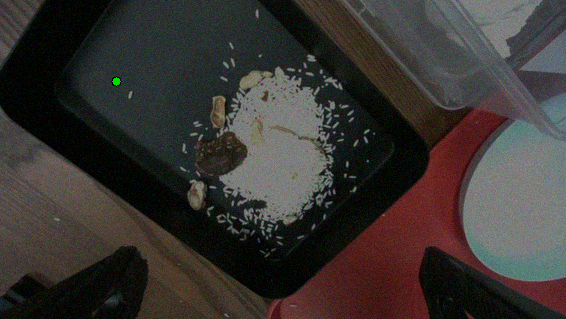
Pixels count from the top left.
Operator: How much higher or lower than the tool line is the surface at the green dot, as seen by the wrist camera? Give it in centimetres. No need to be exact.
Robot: Should be 3 cm up.
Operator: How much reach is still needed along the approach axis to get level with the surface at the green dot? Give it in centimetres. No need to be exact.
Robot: 16 cm in the pointing direction.
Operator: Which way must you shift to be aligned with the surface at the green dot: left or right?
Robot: Left for the surface at the green dot.
